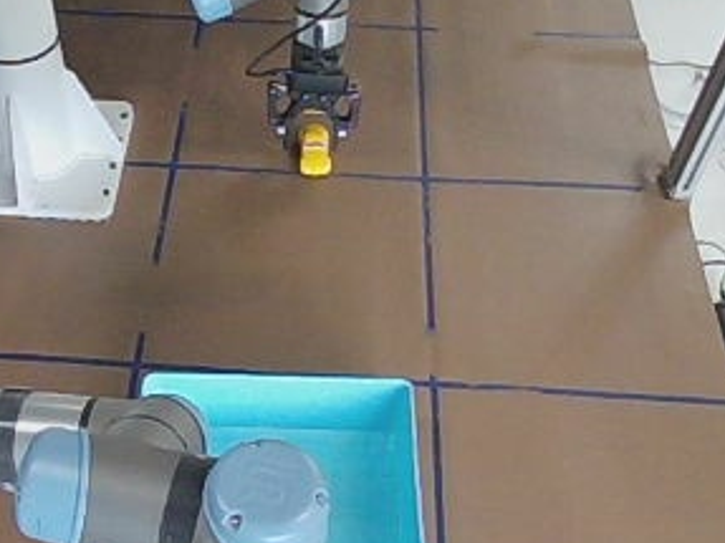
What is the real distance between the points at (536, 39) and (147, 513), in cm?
144.0
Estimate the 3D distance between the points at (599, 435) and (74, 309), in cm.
72.5
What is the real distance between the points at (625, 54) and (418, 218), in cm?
57.2
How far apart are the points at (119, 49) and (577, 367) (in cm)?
97.3
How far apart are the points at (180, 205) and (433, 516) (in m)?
0.626
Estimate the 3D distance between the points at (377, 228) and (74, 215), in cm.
45.8
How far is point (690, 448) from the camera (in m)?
1.183
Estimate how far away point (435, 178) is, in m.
1.467
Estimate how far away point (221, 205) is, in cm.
143.3
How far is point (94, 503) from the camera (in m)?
0.568
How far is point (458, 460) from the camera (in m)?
1.170
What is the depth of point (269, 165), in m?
1.485
